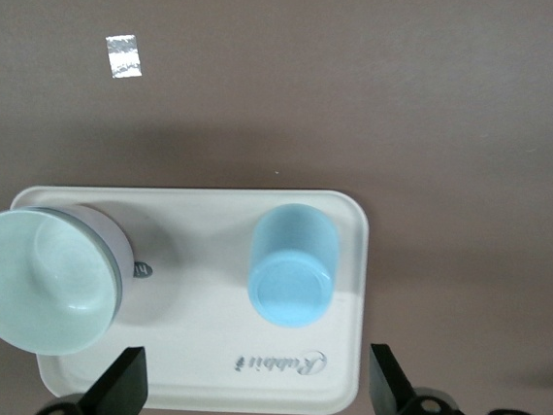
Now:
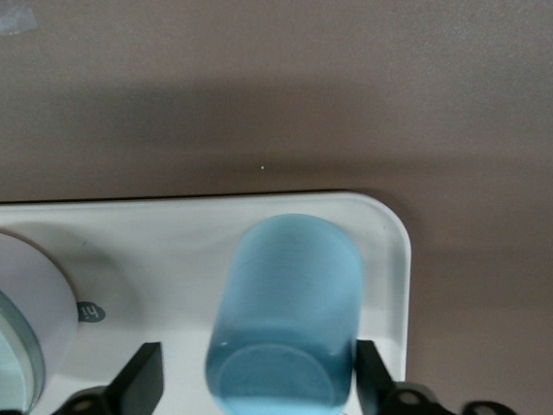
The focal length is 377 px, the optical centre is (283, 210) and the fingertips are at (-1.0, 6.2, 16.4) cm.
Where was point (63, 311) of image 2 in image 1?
[129, 264]
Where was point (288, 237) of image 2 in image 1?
[294, 214]
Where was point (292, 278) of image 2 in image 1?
[299, 232]
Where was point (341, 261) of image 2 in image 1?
[325, 231]
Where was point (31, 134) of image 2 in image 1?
[123, 142]
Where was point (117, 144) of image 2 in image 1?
[181, 152]
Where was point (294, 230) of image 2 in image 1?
[297, 211]
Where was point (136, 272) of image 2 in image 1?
[180, 240]
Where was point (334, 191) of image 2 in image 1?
[322, 189]
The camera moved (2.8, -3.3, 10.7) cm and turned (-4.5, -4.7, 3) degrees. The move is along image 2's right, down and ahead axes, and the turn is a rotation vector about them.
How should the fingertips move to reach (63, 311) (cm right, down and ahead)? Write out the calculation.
Match in image 1: (129, 264)
Lens distortion: small
With the camera's turn undone = (129, 264) rotated by (4.5, 4.7, -3) degrees = (167, 240)
Disparity in x = 167 - 63 = 104 px
Pixels from centre = 167 - 283 = -116 px
Depth = (focal length · move right - pixels from centre · move ahead) / disparity = (377 · 2.8 - (-116) · 10.7) / 104 = (1055.6 - (-1241.2)) / 104 = 2296.8 / 104 = 22.1 cm
Right of the camera = (x - centre x) · depth / focal length = (63 - 283) · 22.1 / 377 = -12.9 cm
Down from the camera = (y - centre y) · depth / focal length = (311 - 210) · 22.1 / 377 = 5.9 cm
From the fingertips = (right, down, depth) - fingertips = (-12.9, 5.9, 22.1) - (-1.0, 6.2, 16.4) = (-11.9, -0.3, 5.7) cm
Would the fingertips close on that exact spot? no
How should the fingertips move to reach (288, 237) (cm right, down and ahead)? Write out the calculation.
Match in image 1: (294, 214)
Lens distortion: small
With the camera's turn undone = (294, 214) rotated by (4.5, 4.7, -3) degrees = (325, 183)
Disparity in y = 183 - 237 = -54 px
Pixels from centre = 183 - 210 = -27 px
Depth = (focal length · move down - pixels from centre · move ahead) / disparity = (377 · (-3.3) - (-27) · 10.7) / (-54) = (-1244.1 - (-288.9)) / (-54) = -955.2 / (-54) = 17.7 cm
Right of the camera = (x - centre x) · depth / focal length = (288 - 283) · 17.7 / 377 = 0.2 cm
Down from the camera = (y - centre y) · depth / focal length = (237 - 210) · 17.7 / 377 = 1.3 cm
From the fingertips = (right, down, depth) - fingertips = (0.2, 1.3, 17.7) - (-1.0, 6.2, 16.4) = (1.2, -4.9, 1.3) cm
Would the fingertips close on that exact spot? no
